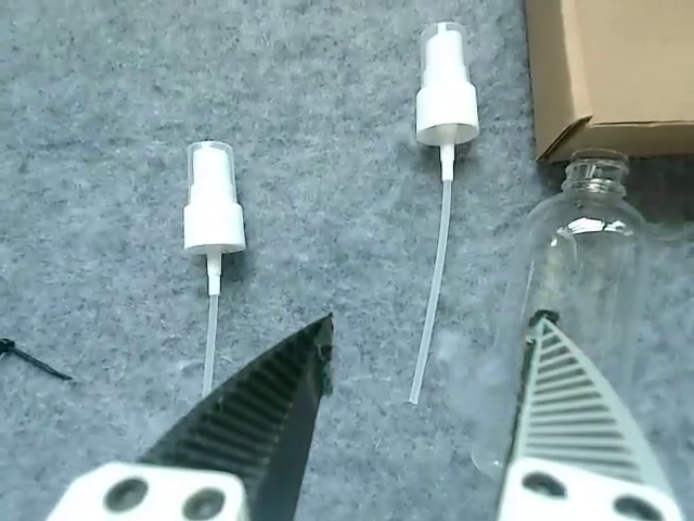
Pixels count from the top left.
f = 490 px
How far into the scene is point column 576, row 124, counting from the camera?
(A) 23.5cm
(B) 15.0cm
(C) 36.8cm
B
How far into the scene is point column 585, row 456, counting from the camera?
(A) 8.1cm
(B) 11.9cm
A
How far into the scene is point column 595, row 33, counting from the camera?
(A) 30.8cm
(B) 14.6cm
B
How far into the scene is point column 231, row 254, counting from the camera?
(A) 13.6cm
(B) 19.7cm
B
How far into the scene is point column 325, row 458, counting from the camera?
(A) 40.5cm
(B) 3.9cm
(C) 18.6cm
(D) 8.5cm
C
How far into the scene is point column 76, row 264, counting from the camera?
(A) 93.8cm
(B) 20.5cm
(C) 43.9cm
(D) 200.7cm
B
